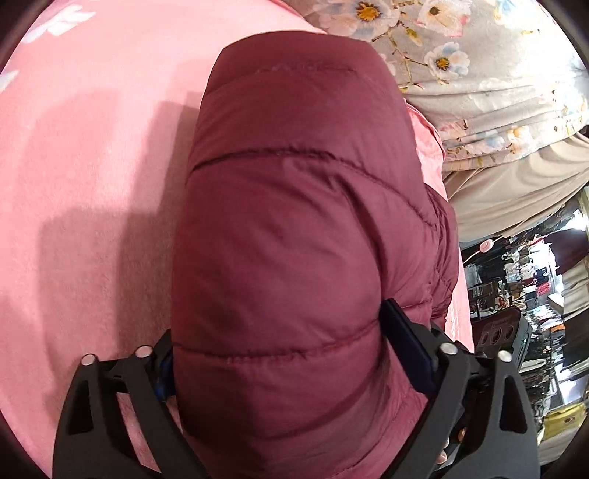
how far away is pixel x=148, y=227 from the camera in this shot
11.6 cm

What's the z-distance of pixel x=118, y=227 from the camera?
10.3 cm

Please compute the straight-line distance between pixel x=340, y=177 and pixel x=200, y=376.
7.7 cm

